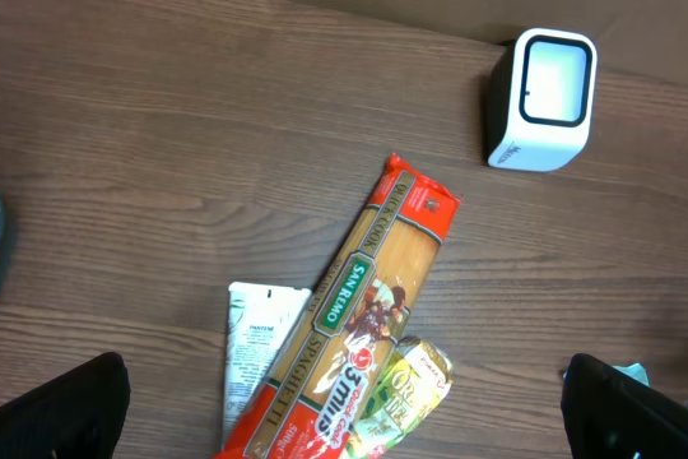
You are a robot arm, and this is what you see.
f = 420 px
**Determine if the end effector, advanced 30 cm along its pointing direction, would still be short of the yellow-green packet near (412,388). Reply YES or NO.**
NO

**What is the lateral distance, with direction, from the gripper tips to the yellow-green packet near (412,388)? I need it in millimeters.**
right 60 mm

